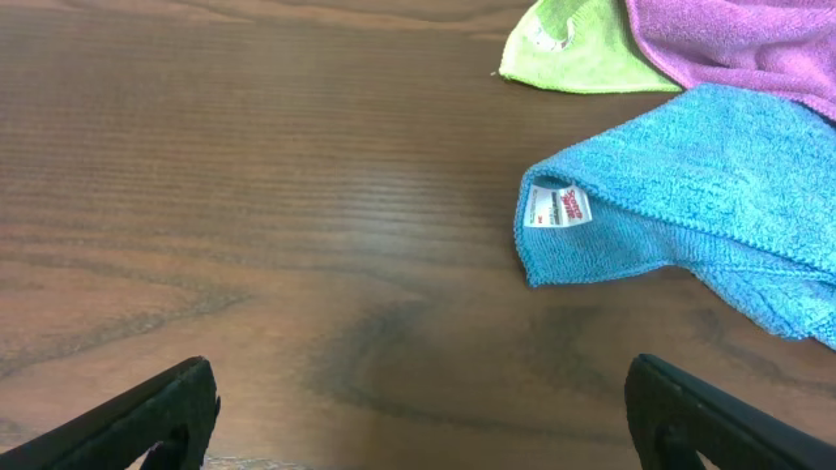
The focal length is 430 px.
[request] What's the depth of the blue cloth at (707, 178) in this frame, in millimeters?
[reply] approx. 196 millimeters
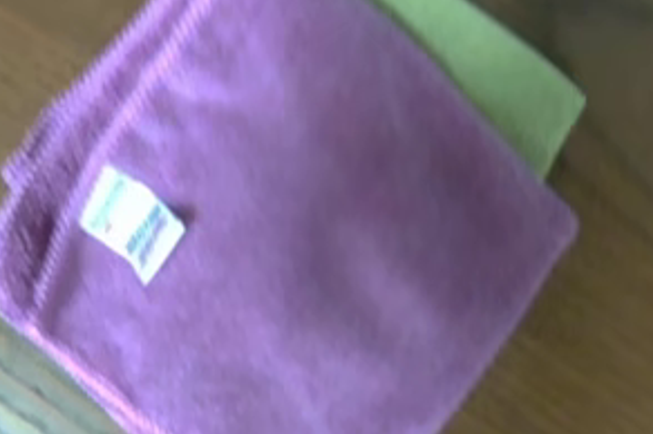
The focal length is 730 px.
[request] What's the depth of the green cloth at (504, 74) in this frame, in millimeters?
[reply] approx. 258 millimeters
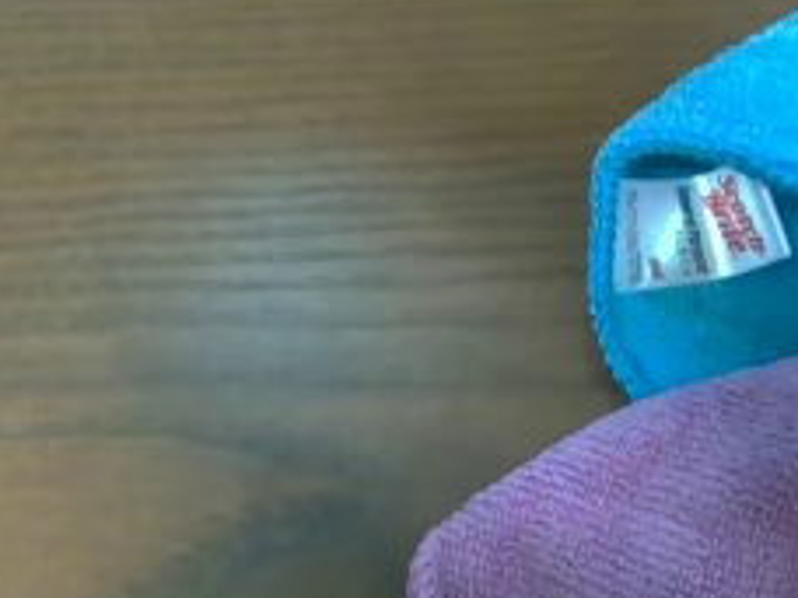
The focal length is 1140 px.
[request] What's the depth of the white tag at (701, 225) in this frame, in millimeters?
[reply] approx. 202 millimeters
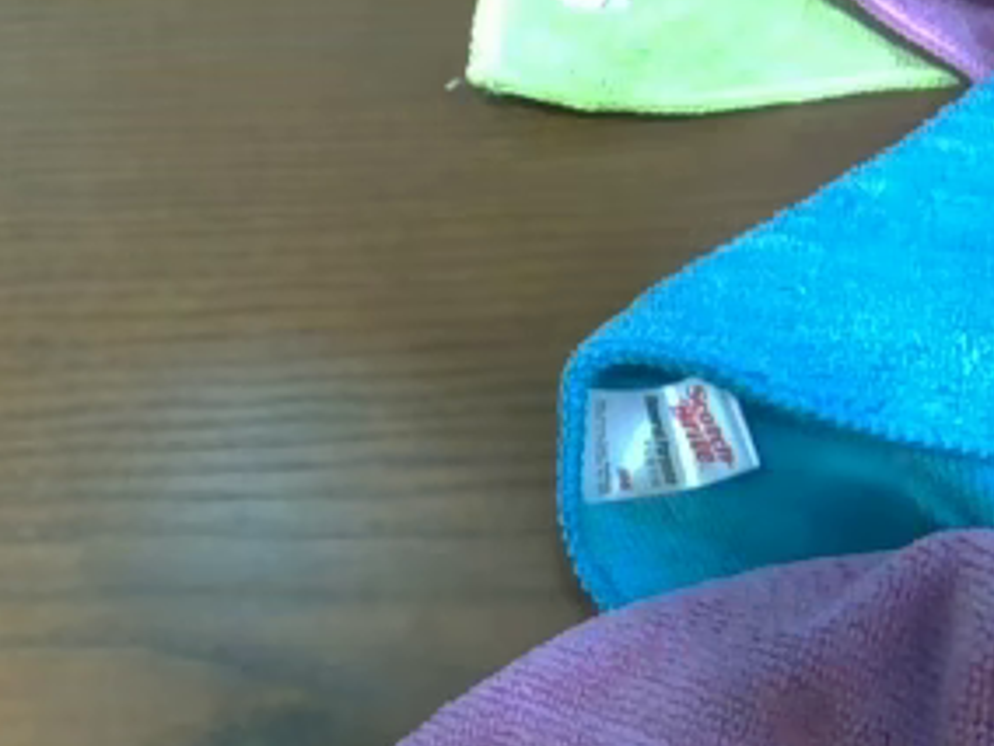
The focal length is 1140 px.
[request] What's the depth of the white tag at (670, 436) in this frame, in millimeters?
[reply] approx. 202 millimeters
